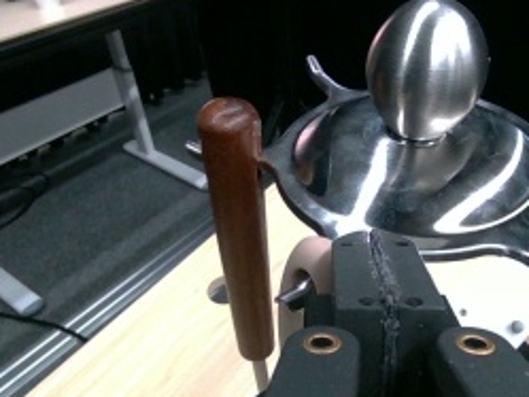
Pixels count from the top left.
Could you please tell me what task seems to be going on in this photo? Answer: The gripper seems to be working close to some items on a wooden surface, though the exact task isn't clear from this one view.
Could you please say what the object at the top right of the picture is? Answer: It is a shiny silver metal object with a rounded, egg-shaped knob on top of a wide, reflective base.
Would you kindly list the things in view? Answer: In view are a black gripper, a brown wooden handle, a shiny metal object with an egg-shaped top, a light wooden surface, and metal table legs on a dark carpet.
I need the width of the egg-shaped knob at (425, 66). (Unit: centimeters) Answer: Around 3.4 centimetres
